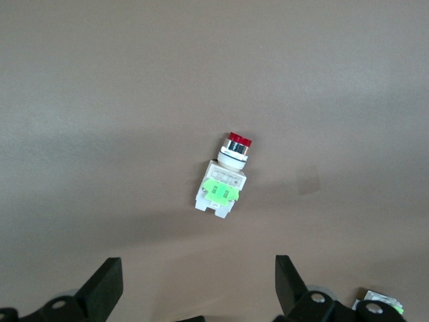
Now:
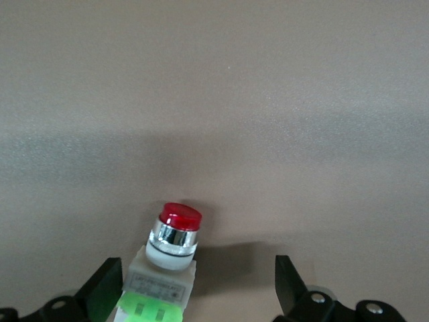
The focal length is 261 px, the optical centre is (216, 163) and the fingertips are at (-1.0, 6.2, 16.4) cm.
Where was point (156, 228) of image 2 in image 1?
[225, 144]
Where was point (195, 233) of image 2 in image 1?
[248, 148]
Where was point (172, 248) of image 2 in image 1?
[236, 155]
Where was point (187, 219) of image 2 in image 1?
[244, 140]
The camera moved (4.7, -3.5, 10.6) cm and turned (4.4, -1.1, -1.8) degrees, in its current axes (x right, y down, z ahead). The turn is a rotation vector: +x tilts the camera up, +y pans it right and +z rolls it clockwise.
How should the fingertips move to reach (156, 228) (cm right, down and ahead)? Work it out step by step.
Same point in image 1: (225, 144)
Lens distortion: small
With the camera's turn undone = (225, 144) rotated by (-4.4, 1.1, 1.8) degrees = (230, 164)
Disparity in x = 230 - 156 = 74 px
Pixels from centre = 230 - 216 = 14 px
Depth = (focal length * move right - pixels from centre * move ahead) / disparity = (261 * 4.7 - 14 * 10.6) / 74 = (1226.7 - 148.4) / 74 = 1078.3 / 74 = 14.6 cm
Right of the camera = (x - centre x) * depth / focal length = (156 - 216) * 14.6 / 261 = -3.4 cm
Down from the camera = (y - centre y) * depth / focal length = (228 - 163) * 14.6 / 261 = 3.6 cm
From the fingertips = (right, down, depth) - fingertips = (-3.4, 3.6, 14.6) - (-1.0, 6.2, 16.4) = (-2.4, -2.6, -1.8) cm
Between the fingers? no
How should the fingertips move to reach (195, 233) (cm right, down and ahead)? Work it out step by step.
Same point in image 1: (248, 148)
Lens distortion: small
With the camera's turn undone = (248, 148) rotated by (-4.4, 1.1, 1.8) degrees = (253, 169)
Disparity in y = 169 - 233 = -64 px
Pixels from centre = 169 - 163 = 6 px
Depth = (focal length * move down - pixels from centre * move ahead) / disparity = (261 * (-3.5) - 6 * 10.6) / (-64) = (-913.5 - 63.6) / (-64) = -977.1 / (-64) = 15.3 cm
Right of the camera = (x - centre x) * depth / focal length = (195 - 216) * 15.3 / 261 = -1.2 cm
Down from the camera = (y - centre y) * depth / focal length = (233 - 163) * 15.3 / 261 = 4.1 cm
From the fingertips = (right, down, depth) - fingertips = (-1.2, 4.1, 15.3) - (-1.0, 6.2, 16.4) = (-0.2, -2.1, -1.1) cm
Between the fingers? no
